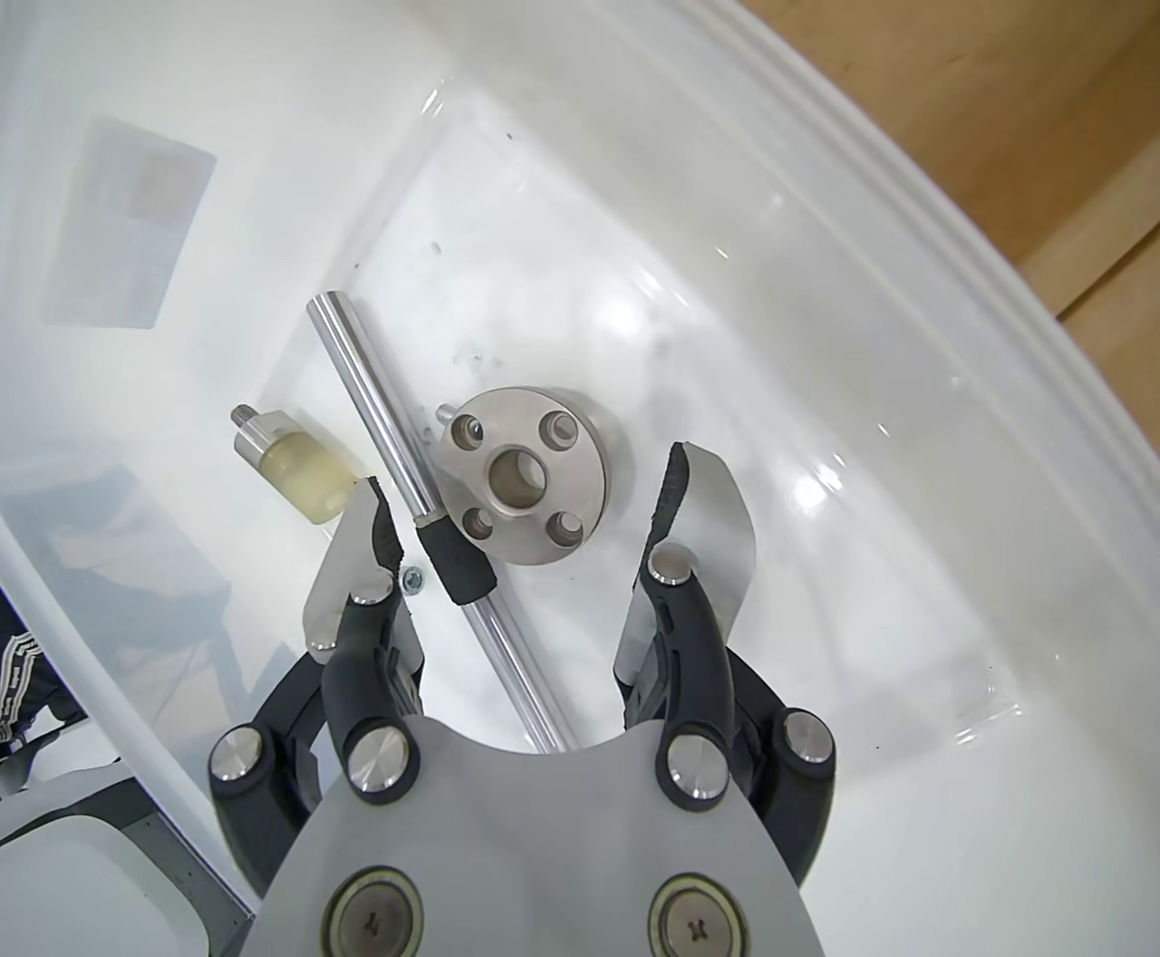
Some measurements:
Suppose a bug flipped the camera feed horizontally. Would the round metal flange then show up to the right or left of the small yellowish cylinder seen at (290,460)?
Left
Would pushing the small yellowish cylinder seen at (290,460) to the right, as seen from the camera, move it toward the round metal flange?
Yes
